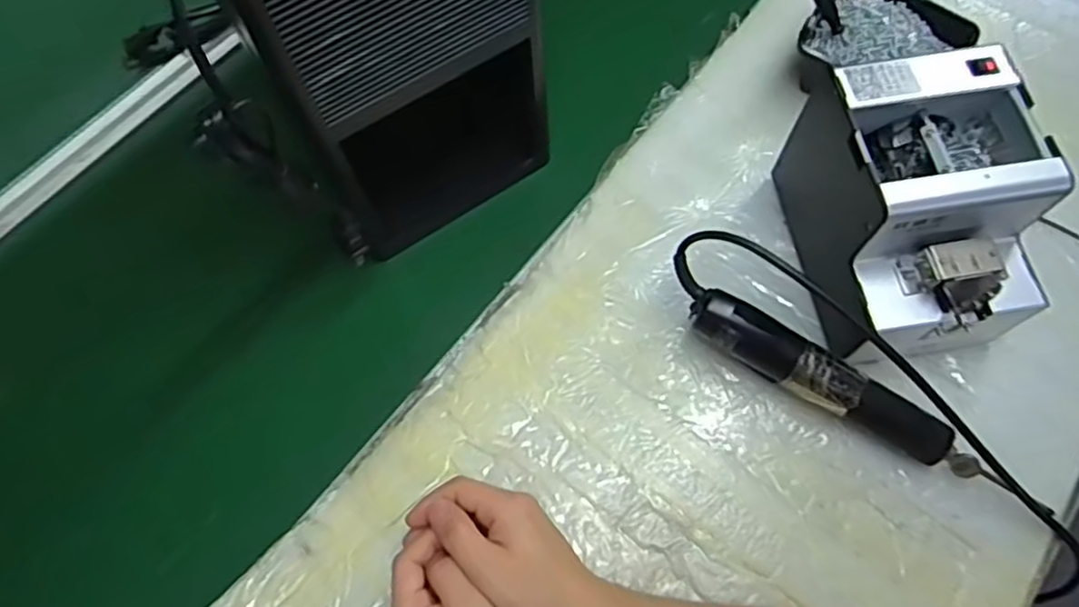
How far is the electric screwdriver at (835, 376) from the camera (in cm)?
51.3
